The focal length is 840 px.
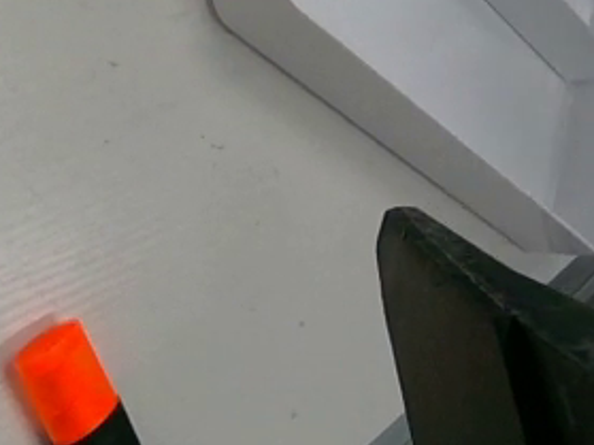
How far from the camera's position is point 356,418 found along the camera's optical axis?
1.293 feet

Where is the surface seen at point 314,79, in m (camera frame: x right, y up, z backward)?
(0.007, 0.061, -0.356)

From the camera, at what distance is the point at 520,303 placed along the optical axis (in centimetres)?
10.1

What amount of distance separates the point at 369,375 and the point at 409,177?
0.096 m

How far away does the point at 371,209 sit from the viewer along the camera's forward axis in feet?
1.309

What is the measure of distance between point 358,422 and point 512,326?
12.16 inches

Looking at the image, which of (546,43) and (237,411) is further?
(546,43)

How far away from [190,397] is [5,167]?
116 mm

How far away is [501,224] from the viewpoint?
1.504 feet

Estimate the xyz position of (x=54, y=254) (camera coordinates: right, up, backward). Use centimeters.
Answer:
(-8.4, -1.1, -28.4)

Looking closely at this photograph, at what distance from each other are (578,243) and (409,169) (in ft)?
0.334

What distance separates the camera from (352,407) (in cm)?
39.2

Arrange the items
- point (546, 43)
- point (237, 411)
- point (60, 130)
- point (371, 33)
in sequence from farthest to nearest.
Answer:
point (546, 43), point (371, 33), point (237, 411), point (60, 130)

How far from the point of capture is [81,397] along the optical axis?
27.6 centimetres

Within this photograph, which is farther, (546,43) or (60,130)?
(546,43)

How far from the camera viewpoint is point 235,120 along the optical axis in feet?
1.116

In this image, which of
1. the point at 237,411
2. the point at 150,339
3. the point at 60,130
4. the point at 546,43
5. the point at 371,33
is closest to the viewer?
the point at 60,130

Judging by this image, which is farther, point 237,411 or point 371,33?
point 371,33

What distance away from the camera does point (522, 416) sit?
0.093 metres

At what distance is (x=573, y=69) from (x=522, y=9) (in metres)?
0.063

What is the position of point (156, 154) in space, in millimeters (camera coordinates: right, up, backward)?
(-53, 26, -313)

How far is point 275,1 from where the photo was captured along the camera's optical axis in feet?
1.008

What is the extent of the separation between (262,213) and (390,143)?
0.081 meters
